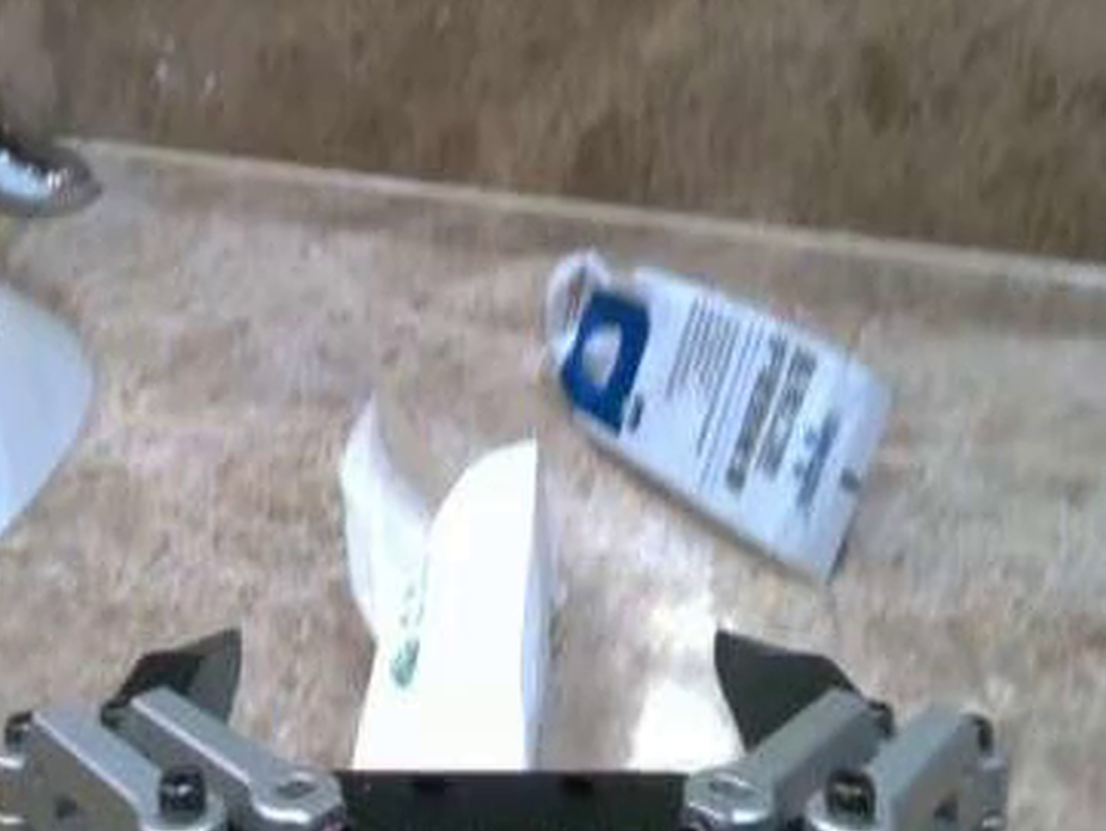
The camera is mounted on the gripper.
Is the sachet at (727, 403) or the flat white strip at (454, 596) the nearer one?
flat white strip
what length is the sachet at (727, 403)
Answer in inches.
5.0
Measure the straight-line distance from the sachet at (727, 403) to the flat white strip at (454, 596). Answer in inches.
4.6
